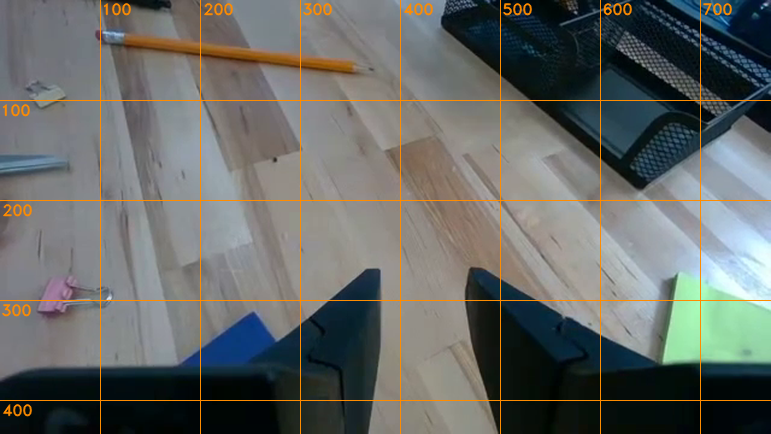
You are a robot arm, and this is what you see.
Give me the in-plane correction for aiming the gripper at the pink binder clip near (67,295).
I'd say 152 mm left and 34 mm down.
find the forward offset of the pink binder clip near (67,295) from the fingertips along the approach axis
I'd say 49 mm.
